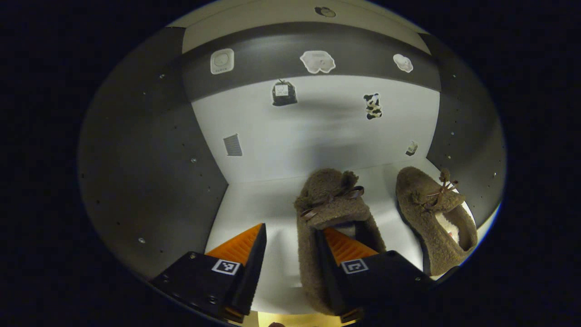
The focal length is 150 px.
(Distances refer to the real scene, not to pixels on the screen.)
range the point at (183, 224) to the point at (371, 156) = 38.8 centimeters
the point at (239, 128) or the point at (176, 229) farther away = the point at (239, 128)
line length the point at (239, 128) to the point at (176, 229) = 21.2 centimeters
closer to viewer the point at (183, 224) vs the point at (371, 156) = the point at (183, 224)
the point at (281, 163) depth (from camera) = 29.9 centimeters
